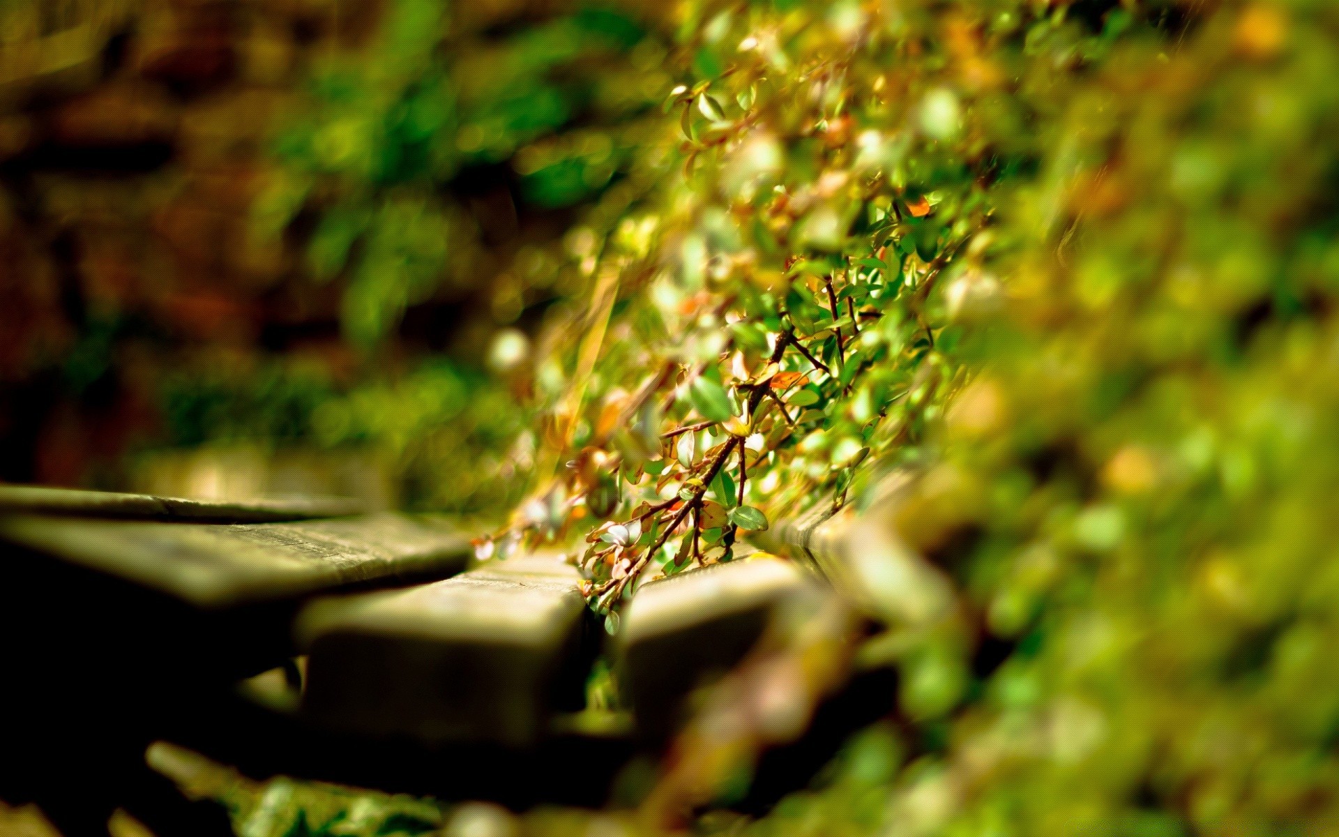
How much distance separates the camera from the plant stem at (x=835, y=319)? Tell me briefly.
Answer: About 332 millimeters.
